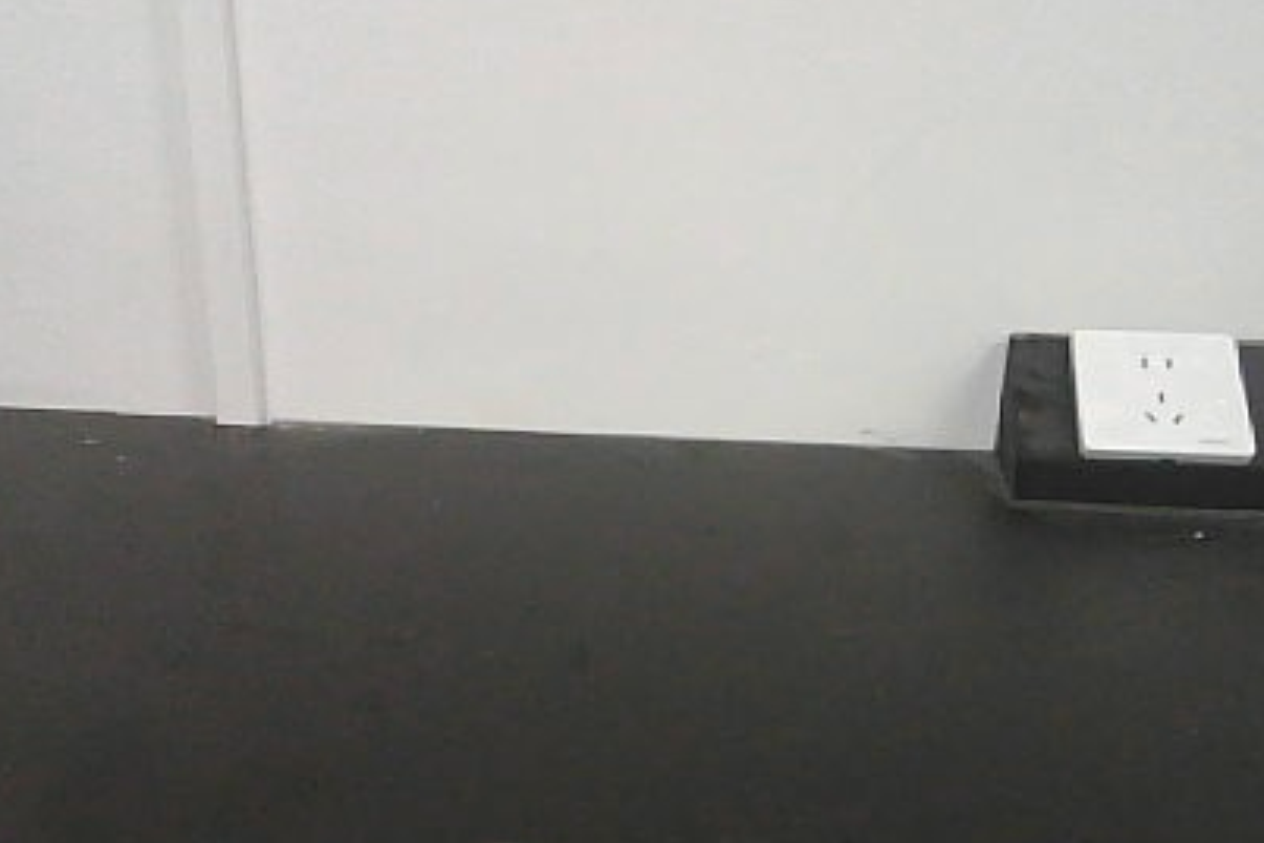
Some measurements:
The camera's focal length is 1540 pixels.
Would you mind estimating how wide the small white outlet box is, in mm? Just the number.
84
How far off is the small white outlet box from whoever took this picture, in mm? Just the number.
794
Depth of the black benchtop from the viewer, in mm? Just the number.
528
